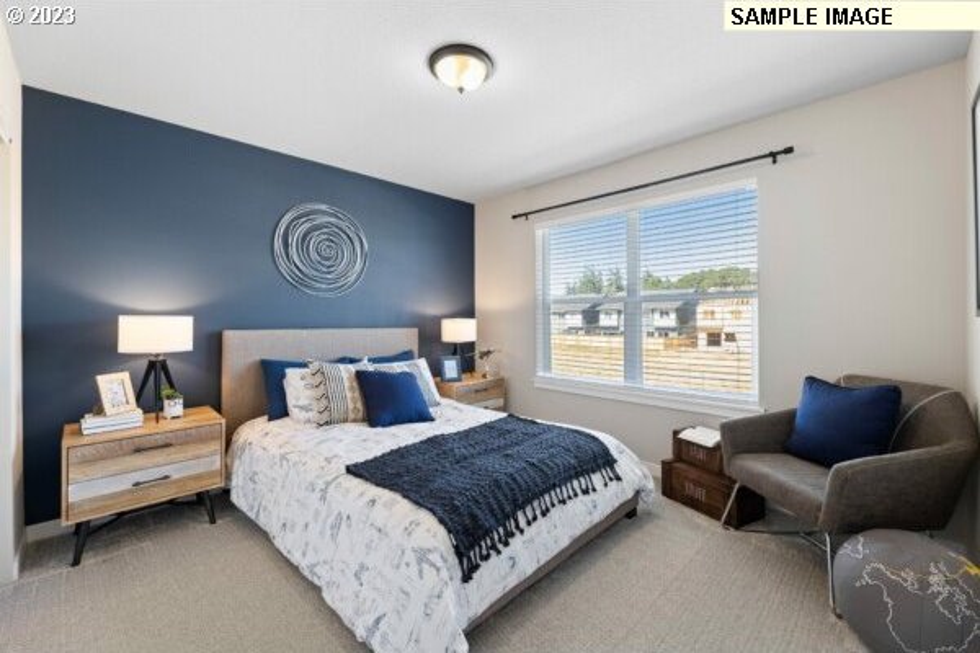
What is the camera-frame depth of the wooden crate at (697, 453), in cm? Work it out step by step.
Opposite edges: (672, 450), (721, 450)
Actual span parallel to the image plane ≈ 31.0 cm
Span in pixels = 721 - 672 = 49 px
Focal length ≈ 430 px
Distance from the camera = focal length × actual span / span in pixels = 430 × 31.0 / 49 = 272.0 cm
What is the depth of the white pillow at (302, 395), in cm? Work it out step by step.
Opposite edges: (295, 367), (303, 422)
Actual span parallel to the image plane ≈ 36.3 cm
Span in pixels = √((303 - 295)² + (422 - 367)²) = 56 px
Distance from the camera = focal length × actual span / span in pixels = 430 × 36.3 / 56 = 278.7 cm
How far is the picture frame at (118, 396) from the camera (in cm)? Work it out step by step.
Opposite edges: (112, 372), (121, 413)
Actual span parallel to the image plane ≈ 23.4 cm
Span in pixels = √((121 - 112)² + (413 - 372)²) = 42 px
Distance from the camera = focal length × actual span / span in pixels = 430 × 23.4 / 42 = 239.6 cm
